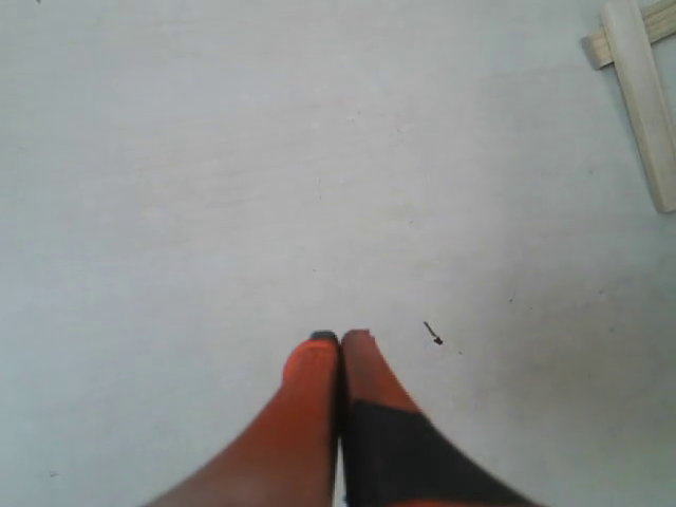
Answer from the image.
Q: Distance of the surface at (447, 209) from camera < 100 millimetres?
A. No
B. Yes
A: A
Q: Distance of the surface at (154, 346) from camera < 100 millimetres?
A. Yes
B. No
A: B
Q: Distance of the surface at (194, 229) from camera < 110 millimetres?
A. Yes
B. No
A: B
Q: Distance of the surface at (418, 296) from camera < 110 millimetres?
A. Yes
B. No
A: B
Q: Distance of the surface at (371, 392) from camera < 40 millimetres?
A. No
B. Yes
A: A
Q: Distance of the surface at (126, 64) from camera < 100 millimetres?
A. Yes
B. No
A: B
